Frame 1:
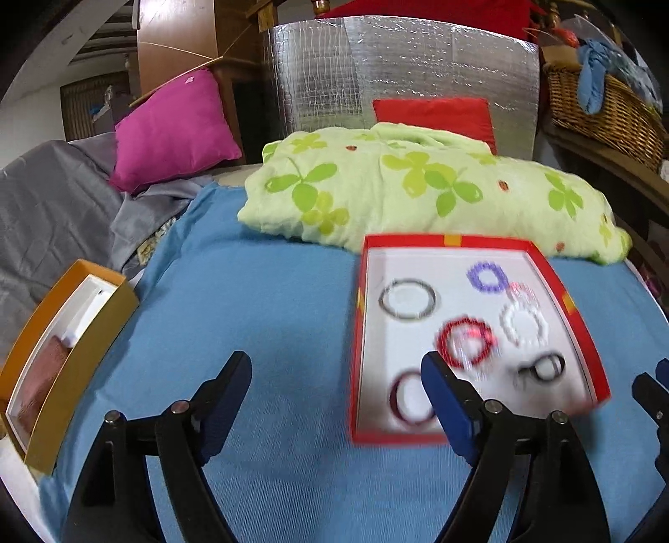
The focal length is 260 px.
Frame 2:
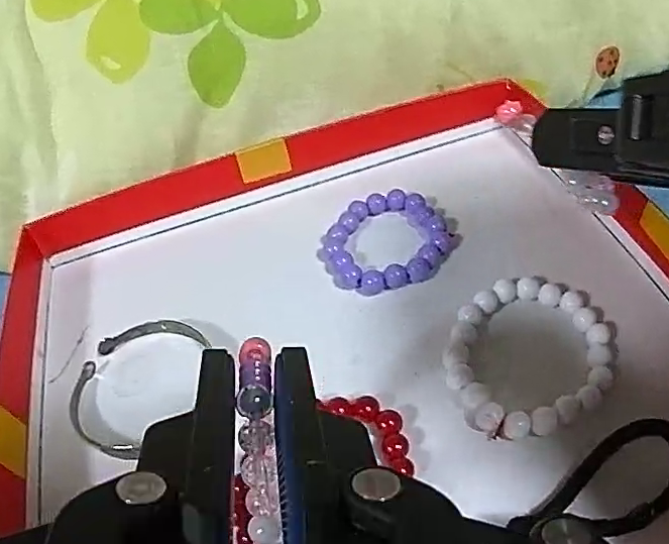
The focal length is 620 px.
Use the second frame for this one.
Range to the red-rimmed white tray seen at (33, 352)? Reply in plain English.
The depth is 24.6 cm.
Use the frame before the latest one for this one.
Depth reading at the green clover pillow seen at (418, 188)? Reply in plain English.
That's 33.1 cm.
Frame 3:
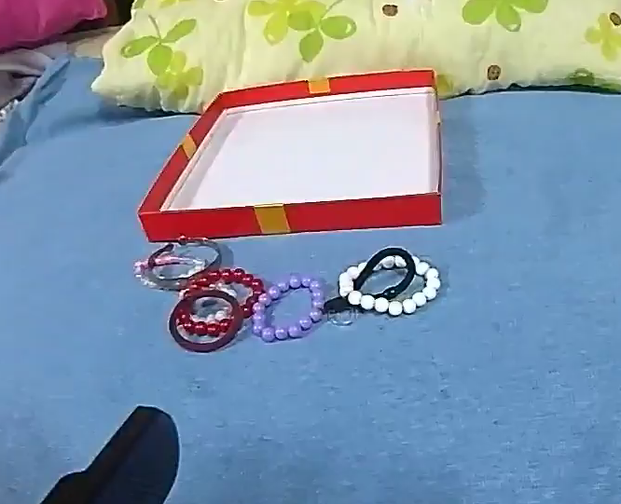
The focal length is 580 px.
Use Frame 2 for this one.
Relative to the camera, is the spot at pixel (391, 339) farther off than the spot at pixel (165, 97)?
No
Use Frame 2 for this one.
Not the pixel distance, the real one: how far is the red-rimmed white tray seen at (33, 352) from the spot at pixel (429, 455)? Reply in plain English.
roughly 17.0 cm
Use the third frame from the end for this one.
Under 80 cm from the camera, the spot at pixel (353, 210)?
Yes
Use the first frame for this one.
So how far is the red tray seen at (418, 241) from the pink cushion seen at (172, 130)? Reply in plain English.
It comes to 65.8 cm.
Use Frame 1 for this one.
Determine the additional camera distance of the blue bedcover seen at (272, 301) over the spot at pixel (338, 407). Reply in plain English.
Roughly 10.9 cm.
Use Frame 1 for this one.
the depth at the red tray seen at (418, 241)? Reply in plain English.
I'd estimate 34.3 cm.
